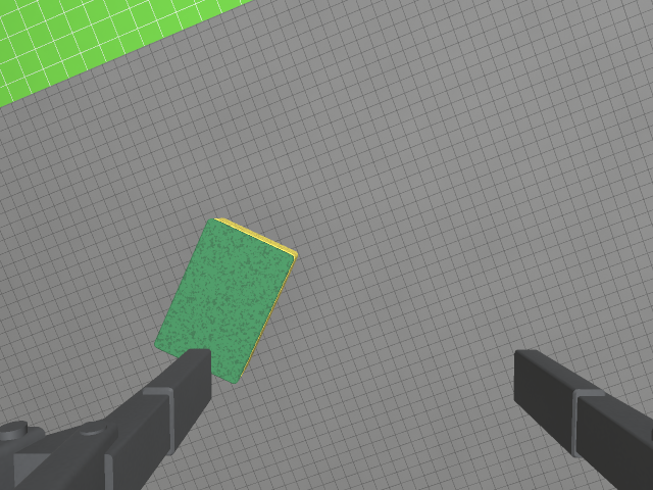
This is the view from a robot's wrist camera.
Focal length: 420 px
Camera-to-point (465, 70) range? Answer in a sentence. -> Seen from the camera, point (465, 70) lies at a depth of 31.6 cm.
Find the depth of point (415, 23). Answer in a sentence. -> The distance from the camera to point (415, 23) is 31.5 cm.
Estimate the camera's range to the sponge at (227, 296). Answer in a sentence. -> The distance between the lens and the sponge at (227, 296) is 30.2 cm.
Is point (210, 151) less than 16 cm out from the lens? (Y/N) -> N
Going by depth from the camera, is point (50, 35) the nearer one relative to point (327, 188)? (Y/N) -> N
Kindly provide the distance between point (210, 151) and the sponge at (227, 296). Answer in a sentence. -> As the crow flies, point (210, 151) to the sponge at (227, 296) is 11.3 cm.
